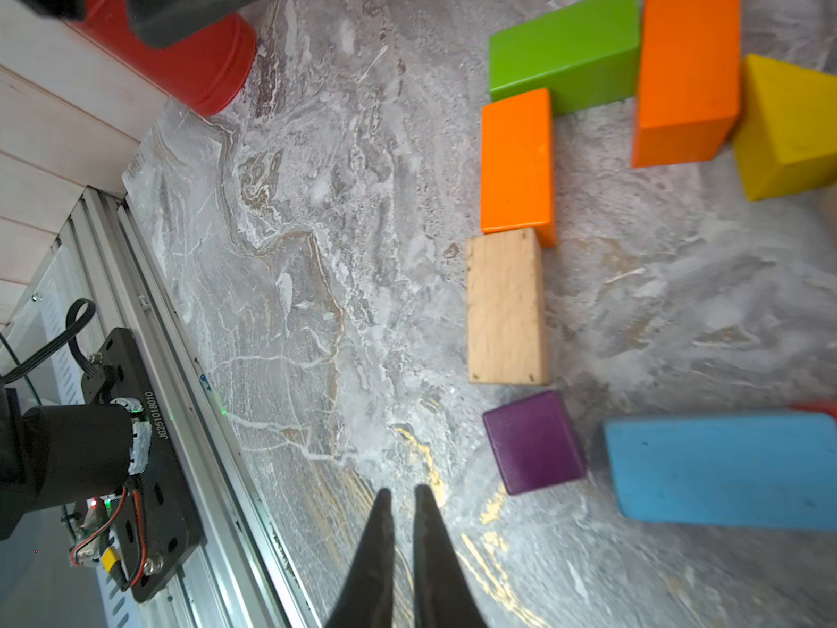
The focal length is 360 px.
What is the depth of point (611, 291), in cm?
15.1
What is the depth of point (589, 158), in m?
0.165
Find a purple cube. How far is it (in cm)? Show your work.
Location: (532, 442)
Edges: (495, 457), (574, 431)
Size in pixels = √((574 - 495)² + (457 - 431)²) = 83 px
True size ≈ 3.0 cm
Depth = focal length × true size / size in pixels = 360 × 3.0 / 83 = 13.0 cm
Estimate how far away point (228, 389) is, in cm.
24.7
